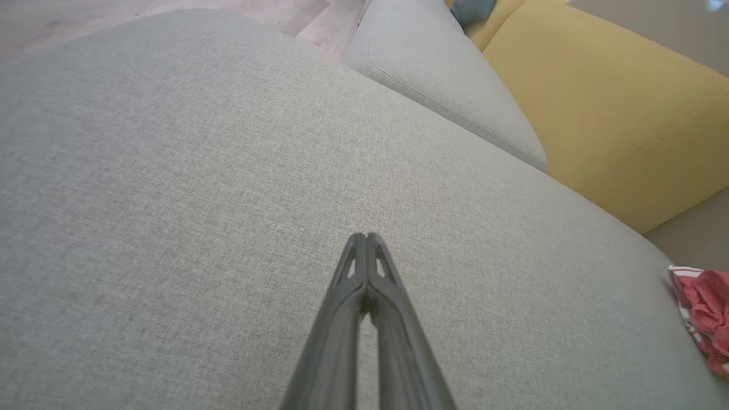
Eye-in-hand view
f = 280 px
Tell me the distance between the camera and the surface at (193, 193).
The surface at (193, 193) is at a depth of 16.5 centimetres.
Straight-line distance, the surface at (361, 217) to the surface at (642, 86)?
A straight line from the surface at (361, 217) to the surface at (642, 86) would be 80.3 centimetres long.
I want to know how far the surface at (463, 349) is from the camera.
Seen from the camera, the surface at (463, 349) lies at a depth of 18.4 centimetres.
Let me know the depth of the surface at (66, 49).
Seen from the camera, the surface at (66, 49) lies at a depth of 20.2 centimetres.
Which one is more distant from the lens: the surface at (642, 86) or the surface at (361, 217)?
Of the surface at (642, 86) and the surface at (361, 217), the one with the larger depth is the surface at (642, 86).
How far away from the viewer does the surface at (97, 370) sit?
The camera sees the surface at (97, 370) at a depth of 10.8 centimetres.
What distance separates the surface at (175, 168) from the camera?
The surface at (175, 168) sits 16.9 centimetres from the camera.
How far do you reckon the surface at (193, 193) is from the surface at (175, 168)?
The distance from the surface at (193, 193) to the surface at (175, 168) is 2.2 centimetres.
